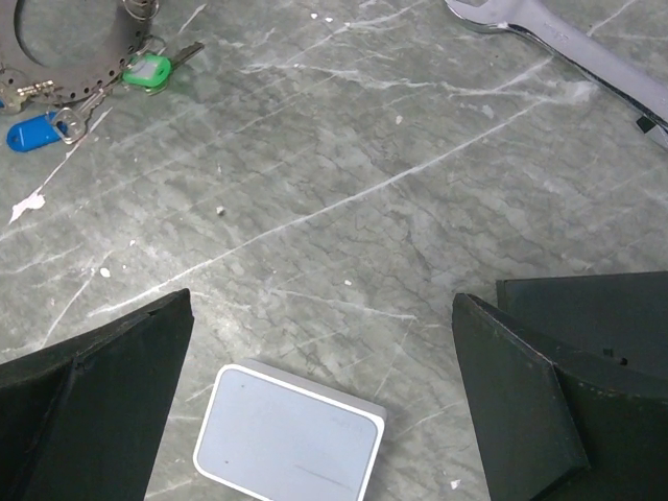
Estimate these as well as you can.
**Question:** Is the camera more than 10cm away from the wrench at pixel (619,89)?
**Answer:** yes

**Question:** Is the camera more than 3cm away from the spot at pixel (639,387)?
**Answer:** yes

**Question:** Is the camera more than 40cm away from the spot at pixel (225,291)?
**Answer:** no

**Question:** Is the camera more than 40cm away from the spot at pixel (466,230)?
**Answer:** no

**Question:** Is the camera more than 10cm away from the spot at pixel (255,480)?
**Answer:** yes

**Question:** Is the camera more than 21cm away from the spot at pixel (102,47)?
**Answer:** yes

